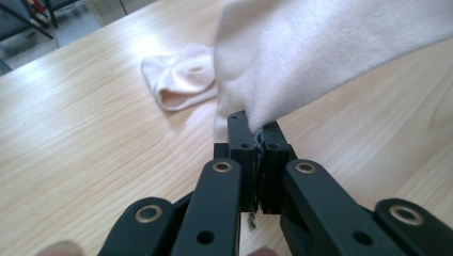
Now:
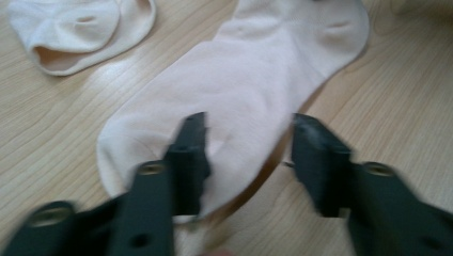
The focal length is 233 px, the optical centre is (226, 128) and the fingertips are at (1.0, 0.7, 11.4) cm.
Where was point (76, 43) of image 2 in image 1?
[186, 87]
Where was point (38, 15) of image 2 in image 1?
[162, 65]
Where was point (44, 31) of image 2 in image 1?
[165, 77]
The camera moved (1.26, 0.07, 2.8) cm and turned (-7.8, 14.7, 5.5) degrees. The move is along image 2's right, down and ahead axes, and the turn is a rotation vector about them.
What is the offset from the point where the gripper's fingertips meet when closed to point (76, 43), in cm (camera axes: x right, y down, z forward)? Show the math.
Match in image 1: (186, 87)
Lens distortion: small, but the parallax is too slight for a reliable depth
Estimated depth ≈ 16.3 cm
Right of the camera ≈ -10.7 cm
Down from the camera ≈ -6.0 cm
Offset = (right, down, depth) − fingertips = (-10.7, -6.0, 16.3) − (1.0, 0.7, 11.4) = (-11.7, -6.7, 4.9) cm
Would closing now pinch that exact spot? no
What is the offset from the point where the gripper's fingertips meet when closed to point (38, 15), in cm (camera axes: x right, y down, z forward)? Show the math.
Match in image 1: (162, 65)
Lens distortion: small
Corrected for the turn = (162, 65) rotated by (7.8, -14.7, -5.5) degrees = (77, 30)
Shift in x = 77 − 38 = 39 px
Pixels from centre = 77 − 226 = -149 px
Depth = (focal length × move right − pixels from centre × move ahead) / shift = (233 × 1.26 − (-149) × 2.8) / 39 = (293.58 − (-417.2)) / 39 = 710.78 / 39 = 18.2 cm
Right of the camera = (x − centre x) × depth / focal length = (38 − 226) × 18.2 / 233 = -14.7 cm
Down from the camera = (y − centre y) × depth / focal length = (15 − 128) × 18.2 / 233 = -8.8 cm
Offset = (right, down, depth) − fingertips = (-14.7, -8.8, 18.2) − (1.0, 0.7, 11.4) = (-15.7, -9.5, 6.8) cm
Would closing now pinch that exact spot? no
